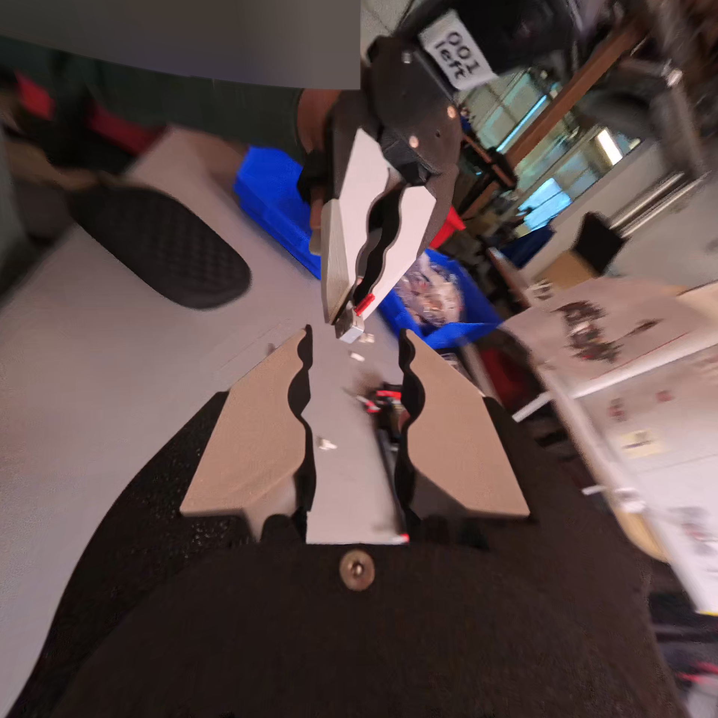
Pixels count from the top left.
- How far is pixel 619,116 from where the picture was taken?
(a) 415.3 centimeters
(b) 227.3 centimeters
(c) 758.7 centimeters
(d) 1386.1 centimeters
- (a) 415.3 centimeters
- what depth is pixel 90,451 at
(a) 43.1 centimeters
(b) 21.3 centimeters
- (b) 21.3 centimeters
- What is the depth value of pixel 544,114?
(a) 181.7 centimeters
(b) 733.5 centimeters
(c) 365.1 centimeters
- (c) 365.1 centimeters
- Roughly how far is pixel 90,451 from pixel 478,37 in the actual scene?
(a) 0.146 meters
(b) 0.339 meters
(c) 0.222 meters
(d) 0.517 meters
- (b) 0.339 meters
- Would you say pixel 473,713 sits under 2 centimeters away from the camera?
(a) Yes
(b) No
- (b) No
